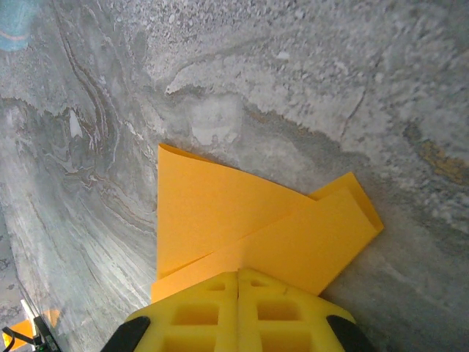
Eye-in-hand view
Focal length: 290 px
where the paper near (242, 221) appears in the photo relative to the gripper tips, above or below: Above.
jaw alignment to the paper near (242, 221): Right: 0.001 meters, up: 0.022 meters.
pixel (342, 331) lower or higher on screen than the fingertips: Lower.
